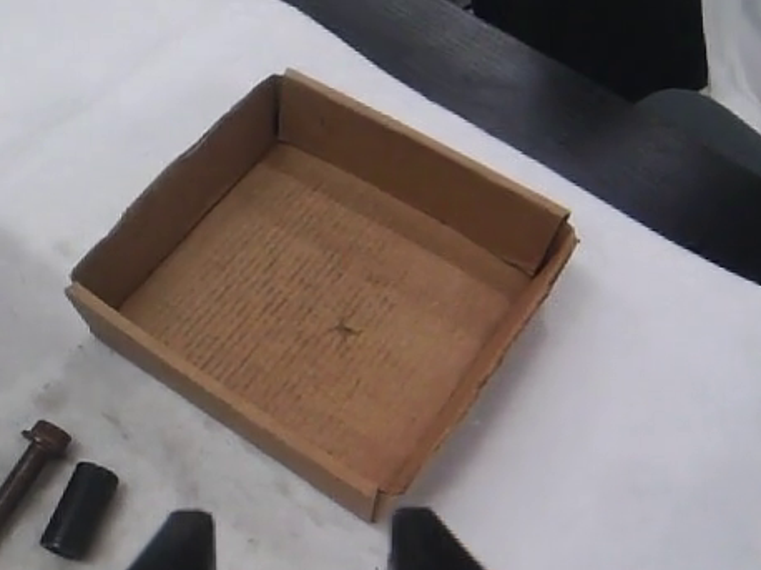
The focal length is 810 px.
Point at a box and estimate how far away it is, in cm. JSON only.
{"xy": [221, 398], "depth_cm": 30.6}
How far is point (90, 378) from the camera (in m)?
0.352
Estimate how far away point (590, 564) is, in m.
0.318
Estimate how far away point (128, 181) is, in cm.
40.4
